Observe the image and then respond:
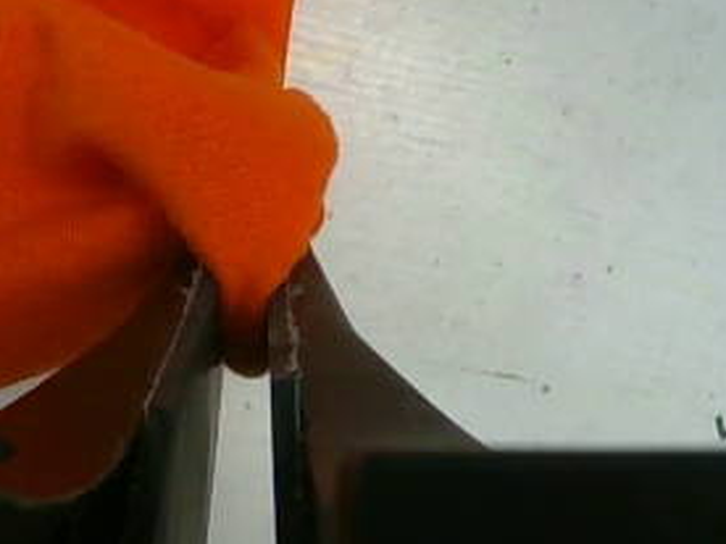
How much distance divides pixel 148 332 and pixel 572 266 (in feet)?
0.741

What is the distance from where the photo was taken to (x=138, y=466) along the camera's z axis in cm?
8.6

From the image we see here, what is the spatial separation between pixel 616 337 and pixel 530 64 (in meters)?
0.088

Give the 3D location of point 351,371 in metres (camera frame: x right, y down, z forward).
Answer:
(-0.001, 0.009, 0.098)

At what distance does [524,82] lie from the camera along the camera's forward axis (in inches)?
12.00

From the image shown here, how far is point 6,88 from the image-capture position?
0.489ft

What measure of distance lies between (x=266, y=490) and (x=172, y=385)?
0.205 m

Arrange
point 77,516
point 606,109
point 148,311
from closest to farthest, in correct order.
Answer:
point 77,516
point 148,311
point 606,109

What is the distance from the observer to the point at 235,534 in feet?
0.986

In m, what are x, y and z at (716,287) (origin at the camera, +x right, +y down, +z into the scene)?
(0.110, 0.004, 0.331)

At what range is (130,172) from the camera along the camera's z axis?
0.145m

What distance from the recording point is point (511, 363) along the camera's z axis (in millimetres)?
316

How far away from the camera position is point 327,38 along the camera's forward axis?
0.287m

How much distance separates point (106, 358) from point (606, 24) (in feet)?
0.806

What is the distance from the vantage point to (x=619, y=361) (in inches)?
12.83

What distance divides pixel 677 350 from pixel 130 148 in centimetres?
23.2

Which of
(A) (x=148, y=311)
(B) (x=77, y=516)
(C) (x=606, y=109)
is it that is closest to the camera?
(B) (x=77, y=516)

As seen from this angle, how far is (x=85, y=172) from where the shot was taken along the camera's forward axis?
0.149 metres

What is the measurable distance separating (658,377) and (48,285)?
227mm

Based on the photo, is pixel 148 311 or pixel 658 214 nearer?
pixel 148 311

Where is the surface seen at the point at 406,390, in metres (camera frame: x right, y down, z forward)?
(0.004, 0.010, 0.095)
